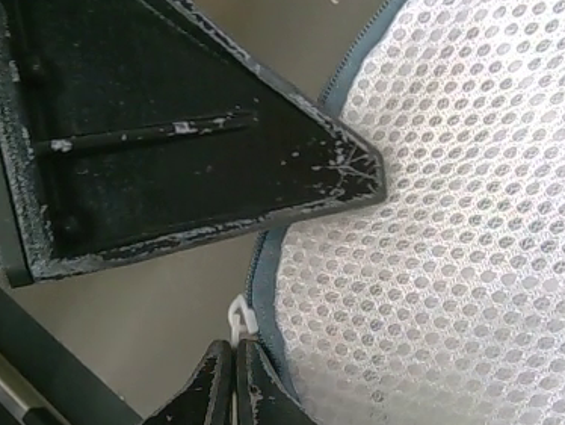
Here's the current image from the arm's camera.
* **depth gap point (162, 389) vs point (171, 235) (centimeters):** 16
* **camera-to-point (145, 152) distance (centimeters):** 12
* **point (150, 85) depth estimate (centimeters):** 12
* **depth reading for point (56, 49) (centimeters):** 12
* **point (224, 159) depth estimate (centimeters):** 13
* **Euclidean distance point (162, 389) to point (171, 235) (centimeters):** 18
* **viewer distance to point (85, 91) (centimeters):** 12
